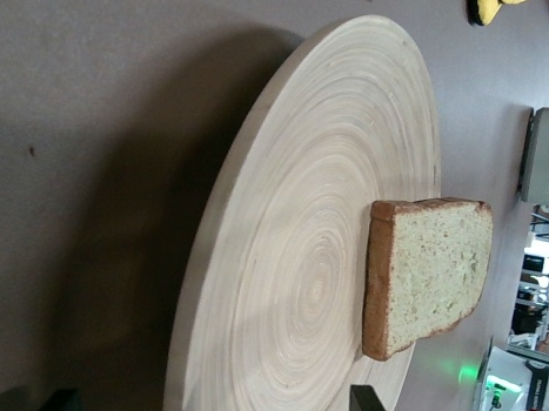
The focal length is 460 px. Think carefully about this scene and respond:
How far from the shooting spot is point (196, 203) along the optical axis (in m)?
0.19

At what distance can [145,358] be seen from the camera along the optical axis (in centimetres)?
17.7

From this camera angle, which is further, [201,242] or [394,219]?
[394,219]

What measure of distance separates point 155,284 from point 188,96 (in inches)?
2.96

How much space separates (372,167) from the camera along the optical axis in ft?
0.99

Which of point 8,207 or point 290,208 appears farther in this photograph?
point 290,208

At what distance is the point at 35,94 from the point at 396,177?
25.8 centimetres

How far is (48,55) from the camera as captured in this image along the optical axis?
128 millimetres

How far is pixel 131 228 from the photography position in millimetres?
162

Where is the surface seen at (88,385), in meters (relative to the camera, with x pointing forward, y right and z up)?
(0.154, -0.066, -0.064)

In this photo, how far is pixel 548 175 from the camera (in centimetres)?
117.4

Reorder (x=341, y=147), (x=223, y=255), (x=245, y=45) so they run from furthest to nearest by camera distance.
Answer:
(x=341, y=147) → (x=245, y=45) → (x=223, y=255)

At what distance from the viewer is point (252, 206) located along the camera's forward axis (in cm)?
17.2

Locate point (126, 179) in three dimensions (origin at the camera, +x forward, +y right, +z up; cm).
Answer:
(15.8, -5.2, 0.9)

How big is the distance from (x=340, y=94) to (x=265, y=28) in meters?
0.05

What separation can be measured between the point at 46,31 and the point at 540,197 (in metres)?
1.30

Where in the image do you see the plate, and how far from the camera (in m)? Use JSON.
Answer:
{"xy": [336, 162], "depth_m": 0.262}

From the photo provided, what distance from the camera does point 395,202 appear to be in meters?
0.32
